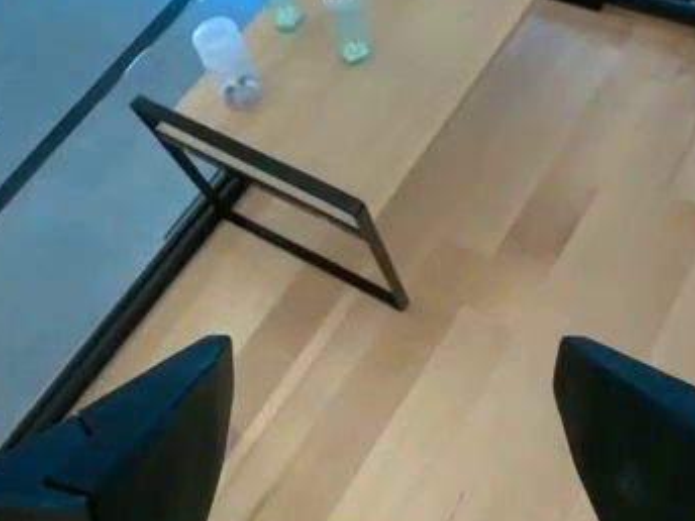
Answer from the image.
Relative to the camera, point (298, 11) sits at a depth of 51.6 centimeters.
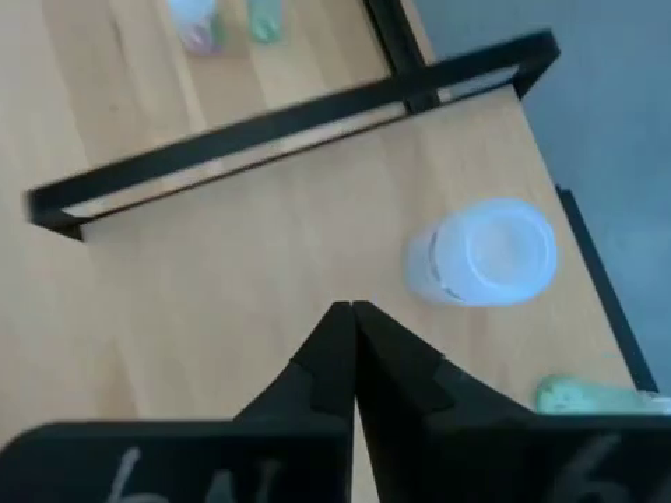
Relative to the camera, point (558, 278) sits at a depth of 19.4 centimeters.
